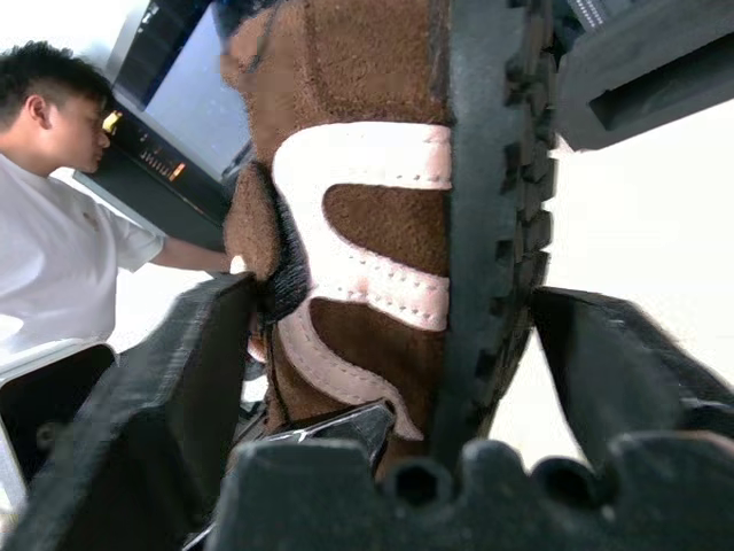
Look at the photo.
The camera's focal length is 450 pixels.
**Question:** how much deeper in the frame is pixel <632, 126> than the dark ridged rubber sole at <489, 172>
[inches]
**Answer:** about 12.7 in

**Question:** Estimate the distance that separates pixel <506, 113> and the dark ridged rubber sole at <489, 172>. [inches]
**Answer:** about 0.4 in

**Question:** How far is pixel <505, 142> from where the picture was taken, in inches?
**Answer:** about 3.0 in

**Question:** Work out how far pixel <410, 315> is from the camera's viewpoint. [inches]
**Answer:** about 3.5 in

